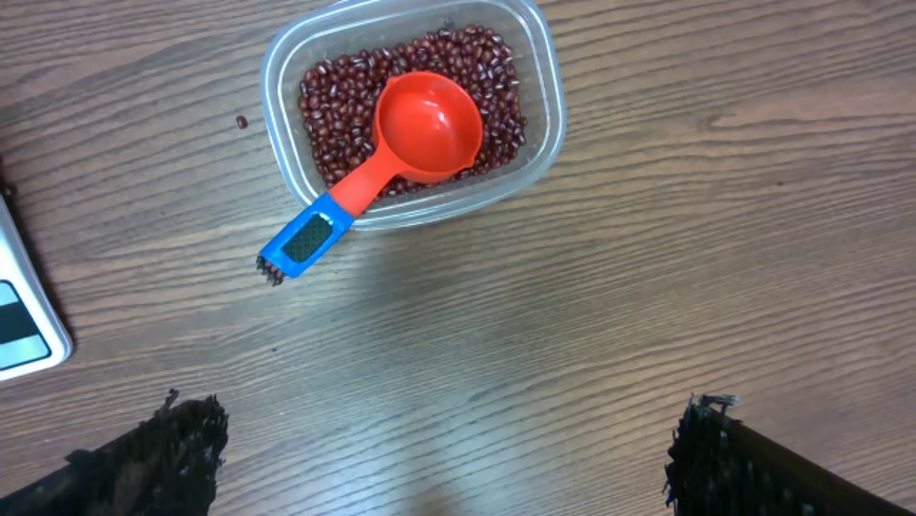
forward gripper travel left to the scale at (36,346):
7in
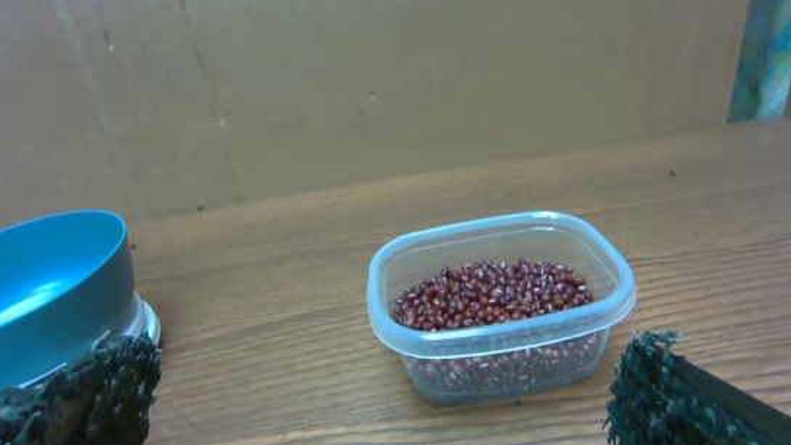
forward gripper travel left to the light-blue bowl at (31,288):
10in
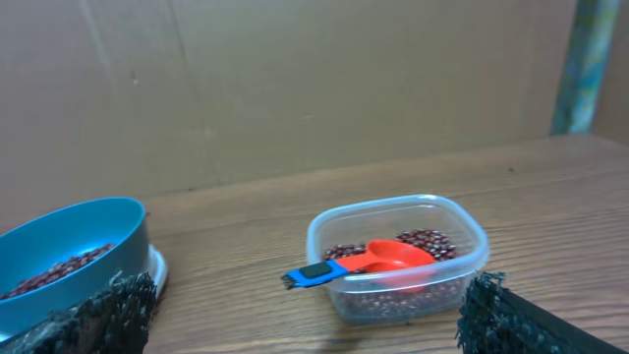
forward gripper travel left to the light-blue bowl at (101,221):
10in
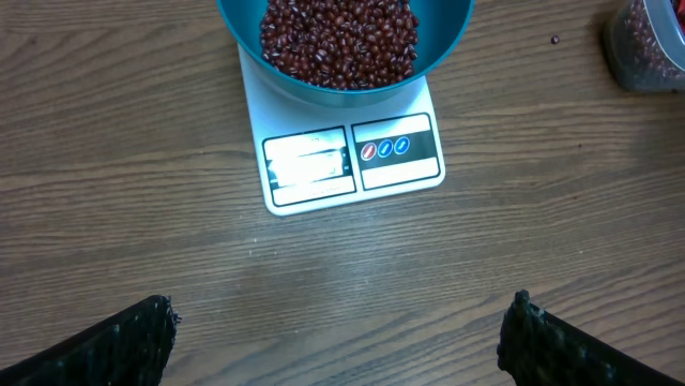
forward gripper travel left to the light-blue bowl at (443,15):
9in
